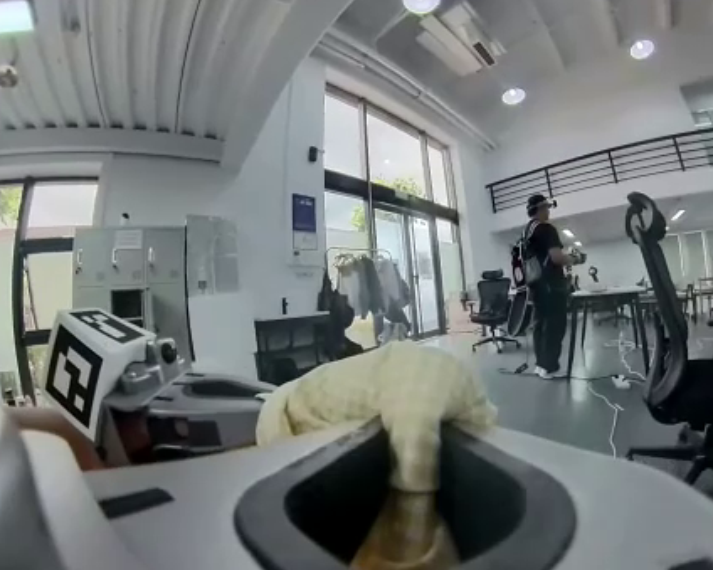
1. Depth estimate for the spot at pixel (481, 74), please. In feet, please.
13.9 ft.
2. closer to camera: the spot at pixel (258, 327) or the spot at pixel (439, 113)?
The spot at pixel (258, 327).
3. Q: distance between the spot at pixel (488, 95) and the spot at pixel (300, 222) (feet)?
19.0 ft.
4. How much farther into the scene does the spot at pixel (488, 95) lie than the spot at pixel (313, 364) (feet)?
6.2 ft.
